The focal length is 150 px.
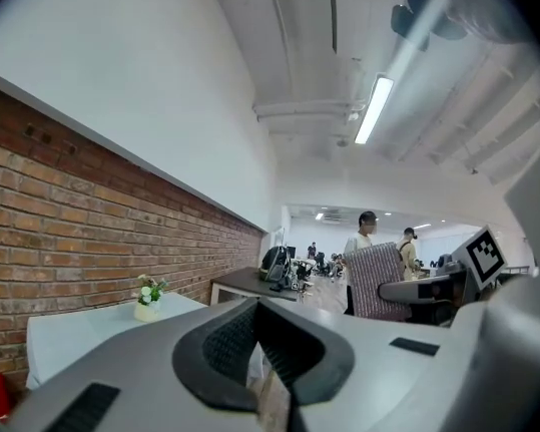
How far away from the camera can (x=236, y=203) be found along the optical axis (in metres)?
1.449

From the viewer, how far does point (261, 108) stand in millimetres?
1661

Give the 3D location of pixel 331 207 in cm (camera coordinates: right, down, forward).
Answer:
(135.0, -18.4, 327.0)

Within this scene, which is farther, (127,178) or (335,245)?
(335,245)

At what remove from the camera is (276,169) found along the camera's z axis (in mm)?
3275

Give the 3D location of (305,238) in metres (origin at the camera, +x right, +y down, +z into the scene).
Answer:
(1.372, 0.850, 5.823)

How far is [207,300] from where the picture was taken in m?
1.228

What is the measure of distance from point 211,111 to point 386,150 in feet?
11.525

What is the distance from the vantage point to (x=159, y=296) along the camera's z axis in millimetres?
477

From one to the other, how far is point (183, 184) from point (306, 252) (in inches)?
219.56

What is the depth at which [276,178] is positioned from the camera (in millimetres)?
3334

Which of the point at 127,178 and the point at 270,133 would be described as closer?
the point at 127,178

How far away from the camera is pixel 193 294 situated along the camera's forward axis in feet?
3.391

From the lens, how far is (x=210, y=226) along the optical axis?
1266 millimetres

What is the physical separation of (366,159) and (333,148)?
0.869m

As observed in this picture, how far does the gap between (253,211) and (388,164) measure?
3.260 metres

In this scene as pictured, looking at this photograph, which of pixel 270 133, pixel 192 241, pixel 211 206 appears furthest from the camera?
pixel 270 133

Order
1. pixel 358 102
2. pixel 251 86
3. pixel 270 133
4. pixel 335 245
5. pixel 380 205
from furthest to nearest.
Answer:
pixel 335 245
pixel 380 205
pixel 270 133
pixel 251 86
pixel 358 102

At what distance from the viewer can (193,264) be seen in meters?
1.041

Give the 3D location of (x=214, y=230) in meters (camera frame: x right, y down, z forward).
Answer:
(-0.508, 0.128, 1.331)

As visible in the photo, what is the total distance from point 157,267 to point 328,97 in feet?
8.701

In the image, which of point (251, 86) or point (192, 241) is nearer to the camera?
point (192, 241)

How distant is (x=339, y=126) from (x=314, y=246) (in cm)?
425.2
